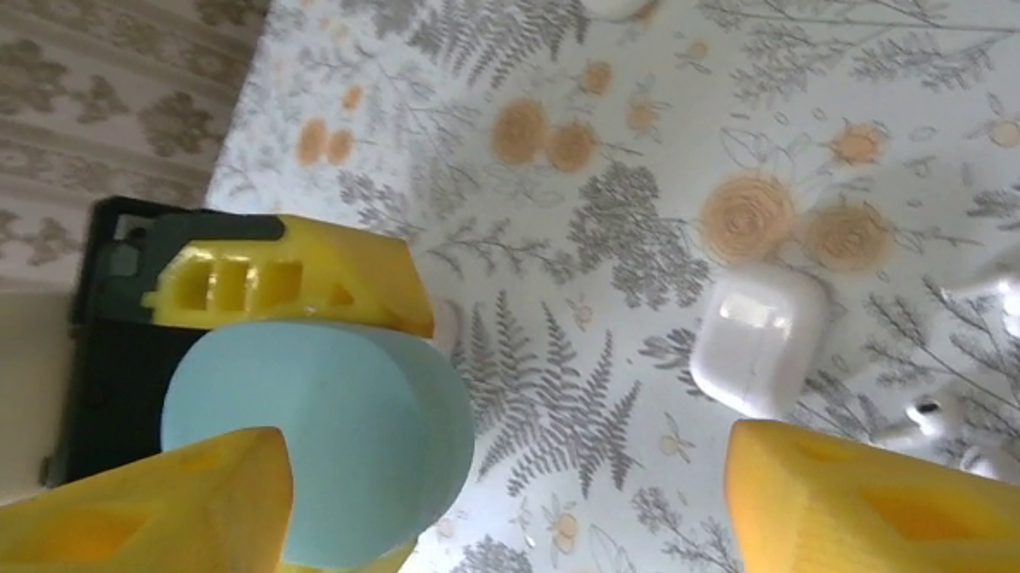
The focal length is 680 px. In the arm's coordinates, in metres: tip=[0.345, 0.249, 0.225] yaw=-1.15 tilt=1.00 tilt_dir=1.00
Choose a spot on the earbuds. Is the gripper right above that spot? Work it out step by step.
Earbuds: pixel (936, 416)
Where the gripper would land: (874, 439)
Gap right in the picture ≈ 0.024 m
Gap up in the picture ≈ 0.007 m
Picture right, in the arm's axes = (cos(yaw), sin(yaw)) = (cos(-1.15), sin(-1.15)) = (0.408, -0.913)
Picture up, in the arm's axes = (-sin(yaw), cos(yaw)) = (0.913, 0.408)
Move = gap right × picture right + gap up × picture up = 0.024 × (0.408, -0.913) + 0.007 × (0.913, 0.408) = (0.016, -0.019) m
New position = tip + move = (0.345, 0.249) + (0.016, -0.019) = (0.361, 0.230) m
Length of the move = √(0.016² + (-0.019)²) = 0.025 m
Lined up (within 0.02 m)? 0.025 ≥ 0.02, so no
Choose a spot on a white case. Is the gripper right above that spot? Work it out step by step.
White case: pixel (760, 335)
Where the gripper would land: (874, 439)
Gap right in the picture ≈ -0.028 m
Gap up in the picture ≈ 0.039 m
Picture right, in the arm's axes = (cos(yaw), sin(yaw)) = (cos(-1.15), sin(-1.15)) = (0.408, -0.913)
Picture up, in the arm's axes = (-sin(yaw), cos(yaw)) = (0.913, 0.408)
Move = gap right × picture right + gap up × picture up = -0.028 × (0.408, -0.913) + 0.039 × (0.913, 0.408) = (0.024, 0.041) m
New position = tip + move = (0.345, 0.249) + (0.024, 0.041) = (0.369, 0.290) m
Length of the move = √(0.024² + 0.041²) = 0.048 m
Lined up (within 0.02 m)? 0.048 ≥ 0.02, so no
